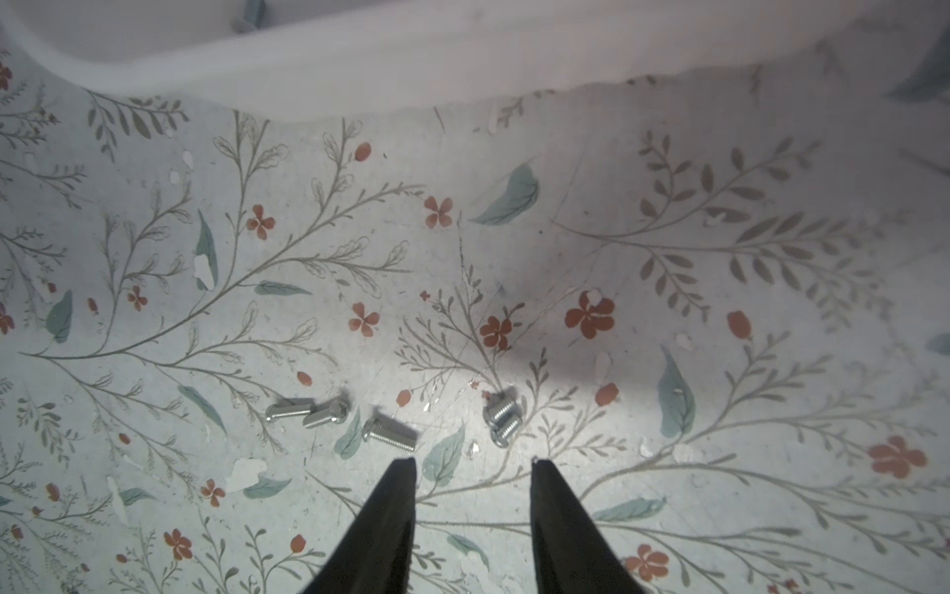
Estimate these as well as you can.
fingertips to the small silver screw at 496,411, forward component along the gripper's pointing direction only? Tell me briefly.

1.4in from the fingertips.

Compute the lateral displacement of the small silver screw at 496,411 from the center of the fingertips. Tell me briefly.

Approximately 0.4in to the right.

